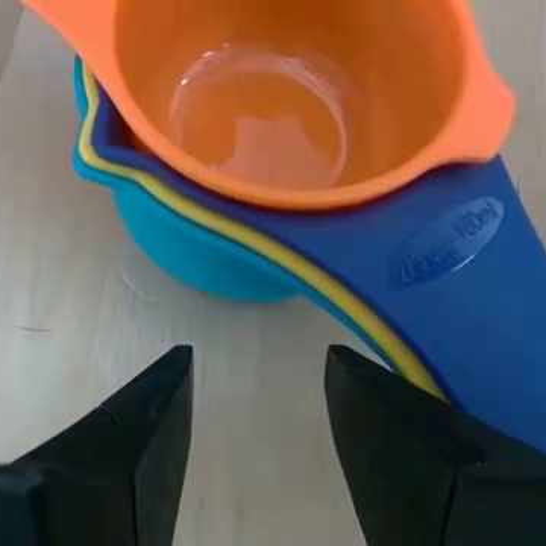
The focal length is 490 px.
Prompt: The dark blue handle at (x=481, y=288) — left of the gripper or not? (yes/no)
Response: No.

